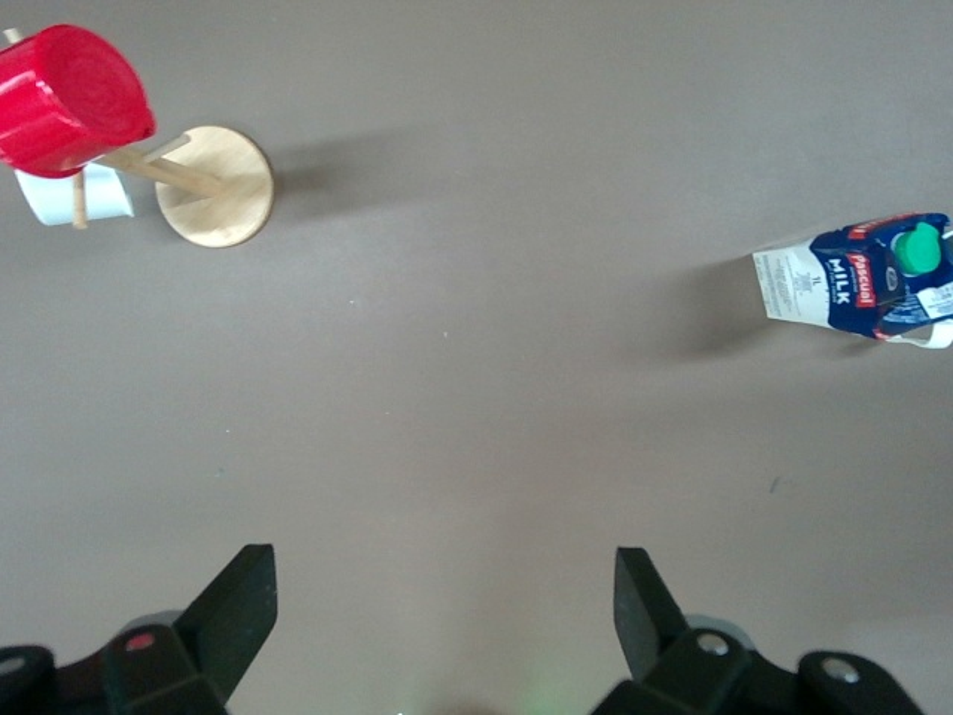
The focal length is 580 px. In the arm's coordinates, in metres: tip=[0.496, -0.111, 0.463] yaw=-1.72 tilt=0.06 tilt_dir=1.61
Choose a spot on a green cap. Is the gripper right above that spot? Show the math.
Green cap: at (918, 246)
Spot straight below the gripper: (496, 378)
Offset right in the picture ~ 0.315 m
Offset up in the picture ~ 0.116 m
Picture right, in the arm's axes = (cos(yaw), sin(yaw)) = (cos(-1.72), sin(-1.72)) = (-0.149, -0.989)
Picture up, in the arm's axes = (-sin(yaw), cos(yaw)) = (0.989, -0.149)
Move = offset right * picture right + offset up * picture up = 0.315 * (-0.149, -0.989) + 0.116 * (0.989, -0.149) = (0.068, -0.329) m
Target = tip + move = (0.496, -0.111) + (0.068, -0.329) = (0.564, -0.440) m
Length of the move = sqrt(0.068**2 + (-0.329)**2) = 0.336 m
Lined up (within 0.02 m)? 0.336 >= 0.02, so no
